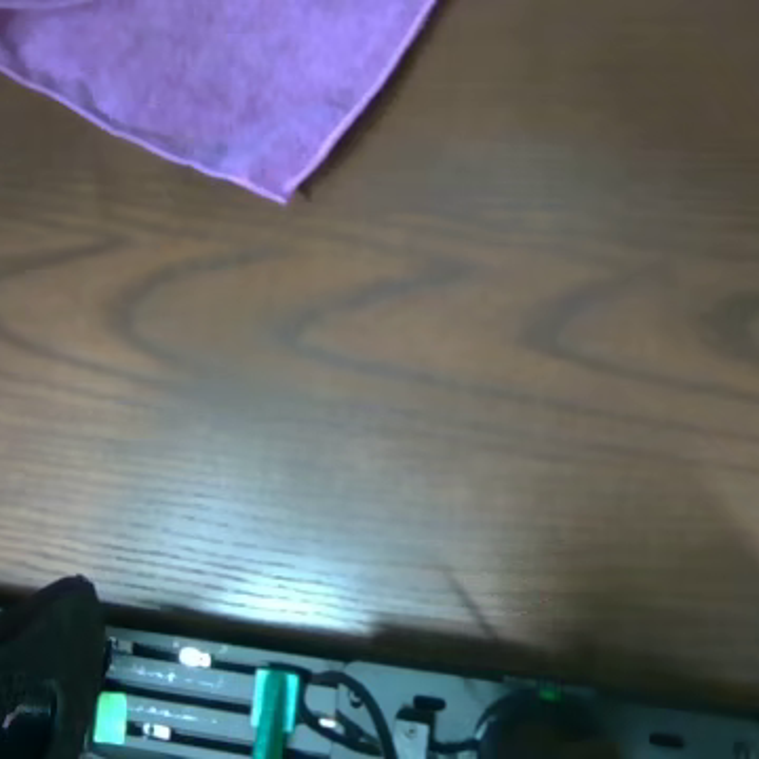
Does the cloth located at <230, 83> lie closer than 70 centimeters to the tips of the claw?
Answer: Yes
